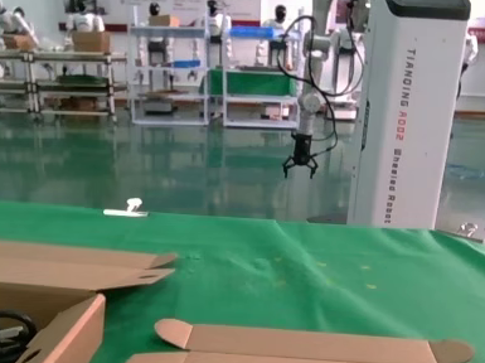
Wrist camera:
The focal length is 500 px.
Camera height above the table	27.2 centimetres.
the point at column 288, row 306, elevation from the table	0.0 centimetres.
